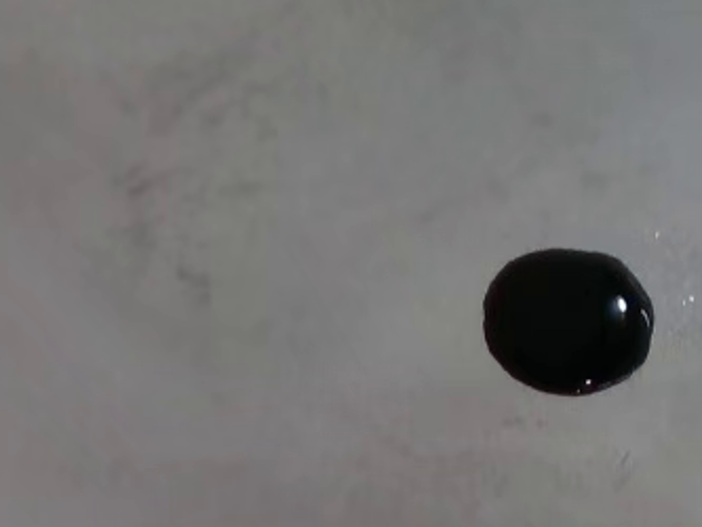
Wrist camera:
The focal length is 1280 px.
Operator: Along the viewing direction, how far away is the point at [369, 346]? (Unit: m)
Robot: 0.296
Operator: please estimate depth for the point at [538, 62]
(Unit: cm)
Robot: 33.8
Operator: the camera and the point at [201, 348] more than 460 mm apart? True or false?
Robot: False.
